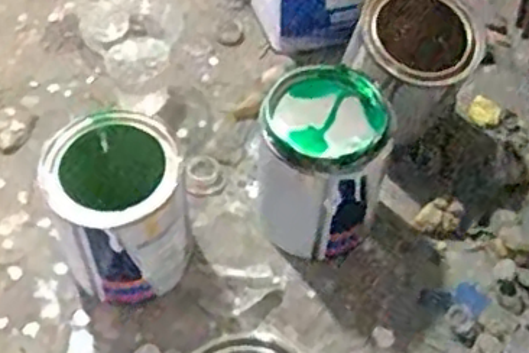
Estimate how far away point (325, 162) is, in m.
0.631
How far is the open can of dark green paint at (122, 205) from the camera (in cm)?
65.7
